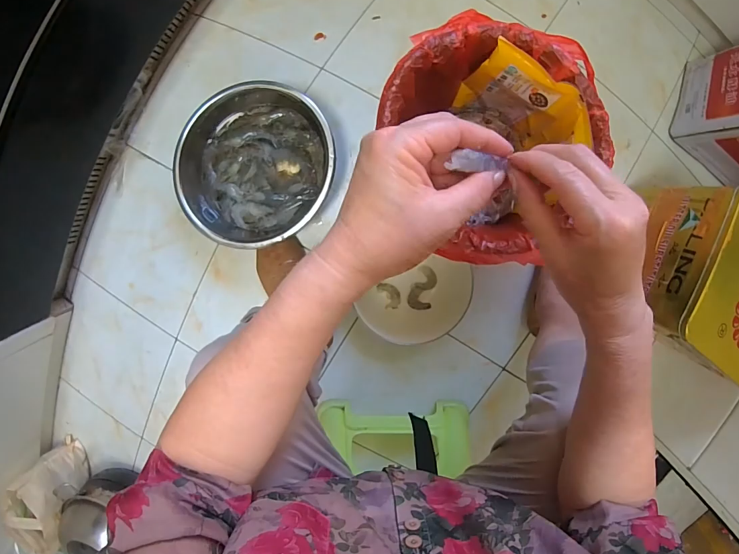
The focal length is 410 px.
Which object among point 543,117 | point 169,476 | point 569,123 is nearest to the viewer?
point 169,476

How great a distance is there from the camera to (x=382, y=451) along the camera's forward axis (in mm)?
808

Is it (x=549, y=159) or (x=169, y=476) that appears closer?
(x=549, y=159)

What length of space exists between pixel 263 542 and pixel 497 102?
58.0 cm

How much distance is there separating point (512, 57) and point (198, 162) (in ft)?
1.772

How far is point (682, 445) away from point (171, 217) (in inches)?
40.75

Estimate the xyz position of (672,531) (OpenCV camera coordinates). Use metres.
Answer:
(0.242, 0.196, 0.214)

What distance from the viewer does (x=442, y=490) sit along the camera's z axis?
31.6cm

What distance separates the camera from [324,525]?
253mm

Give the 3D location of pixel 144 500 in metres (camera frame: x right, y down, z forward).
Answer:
(-0.145, 0.136, 0.204)

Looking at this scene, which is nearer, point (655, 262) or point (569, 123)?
point (569, 123)

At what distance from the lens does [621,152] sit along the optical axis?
0.689m

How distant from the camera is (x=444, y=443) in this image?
0.680 metres

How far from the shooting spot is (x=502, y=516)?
0.266 metres

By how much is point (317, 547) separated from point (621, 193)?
286mm

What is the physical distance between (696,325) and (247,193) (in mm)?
718

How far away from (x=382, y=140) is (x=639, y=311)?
19.2cm

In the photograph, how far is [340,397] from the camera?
0.798 metres

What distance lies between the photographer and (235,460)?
0.263 metres

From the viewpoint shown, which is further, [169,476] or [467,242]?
[467,242]

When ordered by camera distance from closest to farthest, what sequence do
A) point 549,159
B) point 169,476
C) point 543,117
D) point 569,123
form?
point 549,159 < point 169,476 < point 569,123 < point 543,117

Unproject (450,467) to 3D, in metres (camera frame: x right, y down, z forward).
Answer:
(0.139, 0.326, 0.647)

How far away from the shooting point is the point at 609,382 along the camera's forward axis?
0.800 ft
